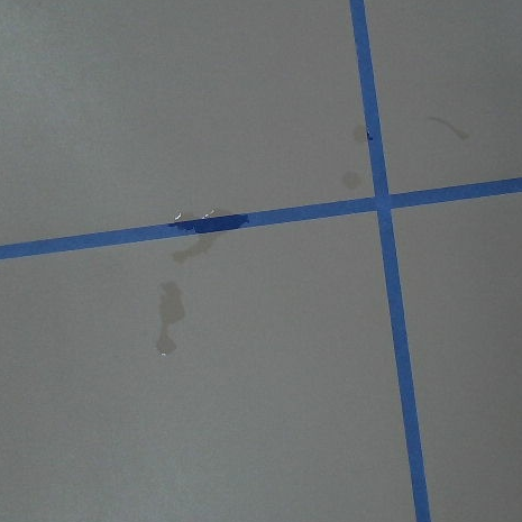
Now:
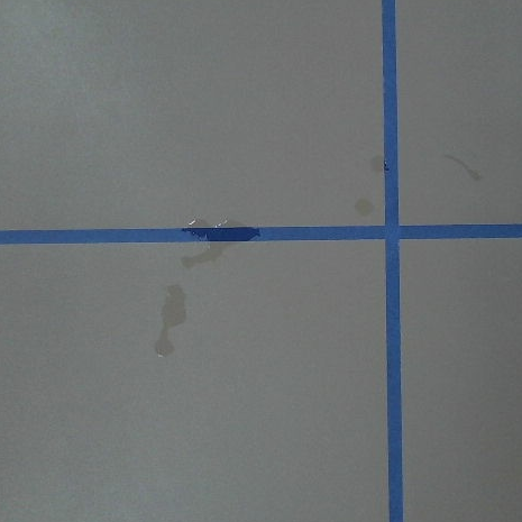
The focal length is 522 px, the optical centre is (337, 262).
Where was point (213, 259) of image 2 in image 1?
[205, 252]
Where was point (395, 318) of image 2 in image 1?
[396, 289]
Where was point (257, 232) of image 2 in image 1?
[246, 219]
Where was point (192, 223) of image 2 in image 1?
[179, 218]
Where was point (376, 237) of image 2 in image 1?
[367, 209]
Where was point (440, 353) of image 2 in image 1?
[445, 319]
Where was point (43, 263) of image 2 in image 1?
[32, 275]
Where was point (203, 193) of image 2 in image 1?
[186, 185]
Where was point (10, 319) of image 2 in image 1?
[7, 336]
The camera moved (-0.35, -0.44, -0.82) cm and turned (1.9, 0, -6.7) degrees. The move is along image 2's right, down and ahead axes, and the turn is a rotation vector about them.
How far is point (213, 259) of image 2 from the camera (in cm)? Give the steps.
Match in image 1: (205, 252)
Lens distortion: small
With the camera's turn undone = (205, 252) rotated by (-1.9, 0, 6.7) degrees = (206, 254)
Shift in x = 206 − 213 = -7 px, too small to triangulate
Estimated depth ≈ 38.2 cm
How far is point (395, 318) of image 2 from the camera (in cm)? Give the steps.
Match in image 1: (396, 289)
Lens distortion: small
With the camera's turn undone = (396, 289) rotated by (-1.9, 0, 6.7) degrees = (392, 313)
Shift in y = 313 − 318 = -5 px, too small to triangulate
Estimated depth ≈ 37.7 cm
